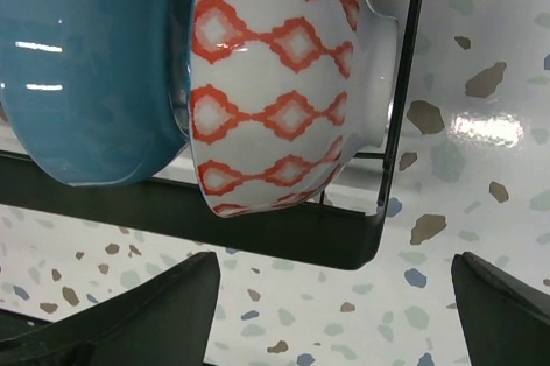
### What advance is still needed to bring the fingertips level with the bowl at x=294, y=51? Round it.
Something like 3 cm.

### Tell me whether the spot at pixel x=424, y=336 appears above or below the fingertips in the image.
In the image, the spot at pixel x=424, y=336 is below the fingertips.

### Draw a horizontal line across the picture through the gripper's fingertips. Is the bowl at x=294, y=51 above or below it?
In the picture, the bowl at x=294, y=51 is above the gripper's fingertips.

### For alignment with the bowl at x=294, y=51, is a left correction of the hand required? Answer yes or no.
Yes

